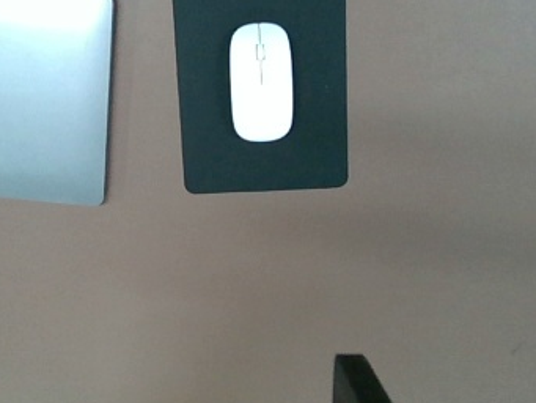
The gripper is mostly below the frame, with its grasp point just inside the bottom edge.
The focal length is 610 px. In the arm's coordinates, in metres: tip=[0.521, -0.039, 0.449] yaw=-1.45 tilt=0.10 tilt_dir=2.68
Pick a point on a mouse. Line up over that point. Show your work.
Mouse: pixel (261, 82)
Going straight down, the gripper lands at: (206, 139)
Gap right in the image ~ 0.054 m
Gap up in the image ~ 0.058 m
Image right, in the arm's axes = (cos(yaw), sin(yaw)) = (cos(-1.45), sin(-1.45)) = (0.121, -0.993)
Image up, in the arm's axes = (-sin(yaw), cos(yaw)) = (0.993, 0.121)
Move = gap right * image right + gap up * image up = 0.054 * (0.121, -0.993) + 0.058 * (0.993, 0.121) = (0.064, -0.047) m
Target = tip + move = (0.521, -0.039) + (0.064, -0.047) = (0.585, -0.086) m
Length of the move = sqrt(0.064**2 + (-0.047)**2) = 0.079 m
Already lined up (within 0.02 m)? 0.079 >= 0.02, so no
